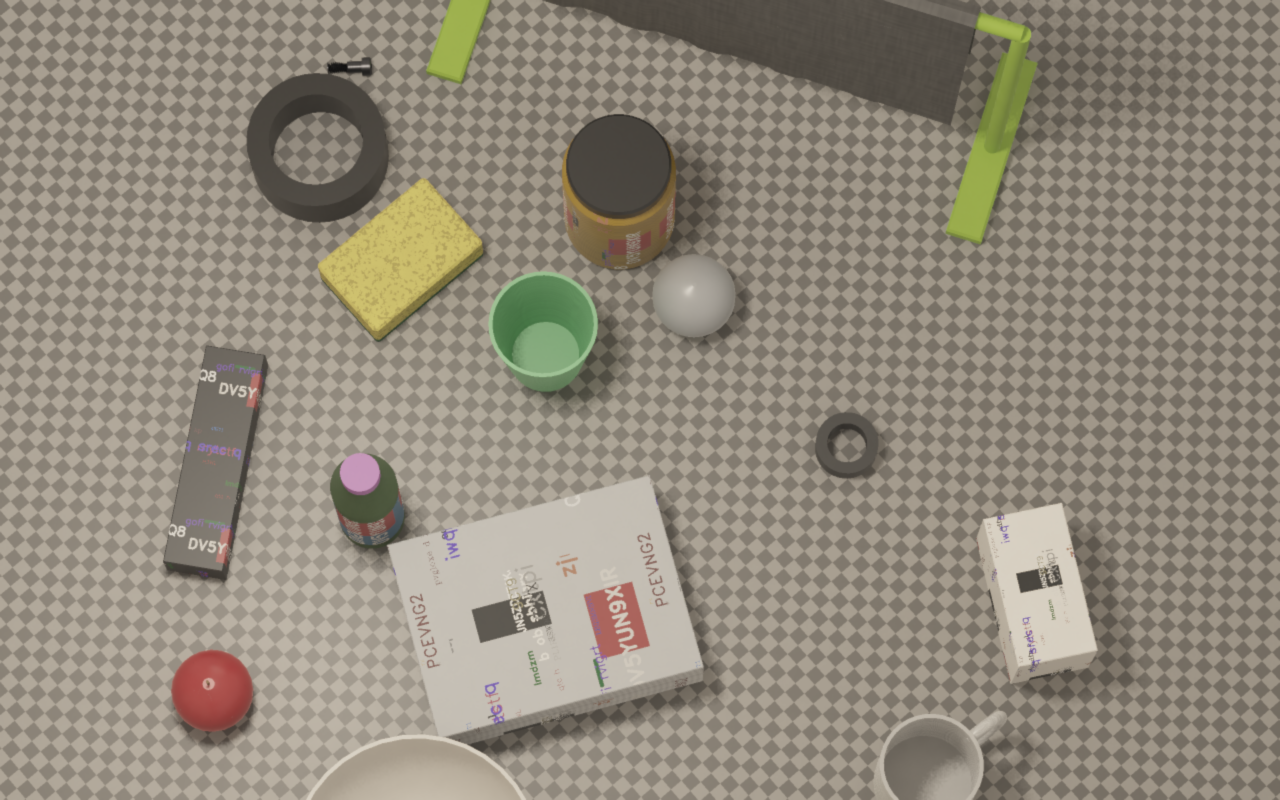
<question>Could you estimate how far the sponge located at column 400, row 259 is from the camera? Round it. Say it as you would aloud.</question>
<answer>Three hundred forty-four centimetres</answer>
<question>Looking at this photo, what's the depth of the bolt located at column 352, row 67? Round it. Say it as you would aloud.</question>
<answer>Three hundred fifty-one centimetres</answer>
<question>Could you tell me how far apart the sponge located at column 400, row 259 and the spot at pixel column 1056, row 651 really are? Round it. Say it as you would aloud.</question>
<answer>Sixty-one centimetres</answer>
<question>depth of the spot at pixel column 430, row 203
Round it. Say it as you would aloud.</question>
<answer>Three hundred forty-five centimetres</answer>
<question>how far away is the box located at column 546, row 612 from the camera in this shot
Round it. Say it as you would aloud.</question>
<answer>Three hundred thirty-five centimetres</answer>
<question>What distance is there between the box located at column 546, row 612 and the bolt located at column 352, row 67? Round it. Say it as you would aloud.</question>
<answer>Forty-nine centimetres</answer>
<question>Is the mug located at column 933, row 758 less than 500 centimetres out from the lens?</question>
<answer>Yes</answer>
